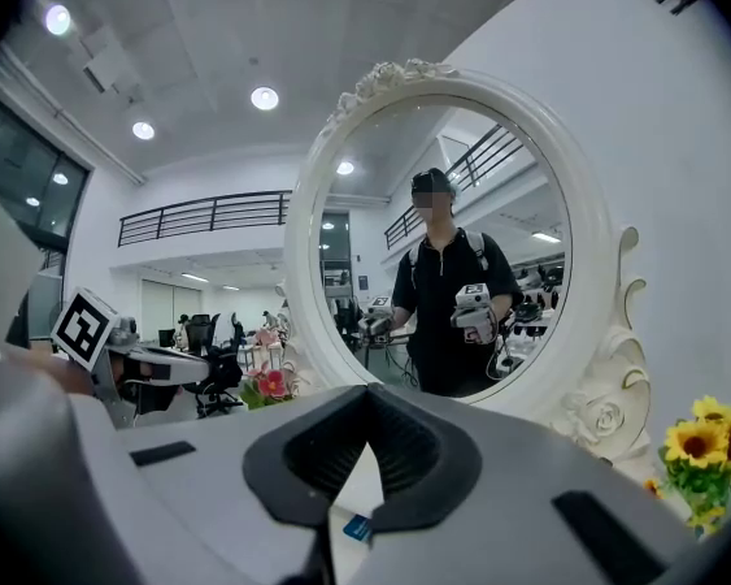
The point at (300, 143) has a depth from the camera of 378.9 centimetres.
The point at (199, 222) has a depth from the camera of 324.6 centimetres.
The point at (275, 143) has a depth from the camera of 363.2 centimetres.
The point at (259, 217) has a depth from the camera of 358.4 centimetres.
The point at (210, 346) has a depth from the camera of 191.6 centimetres.
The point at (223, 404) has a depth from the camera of 171.2 centimetres.
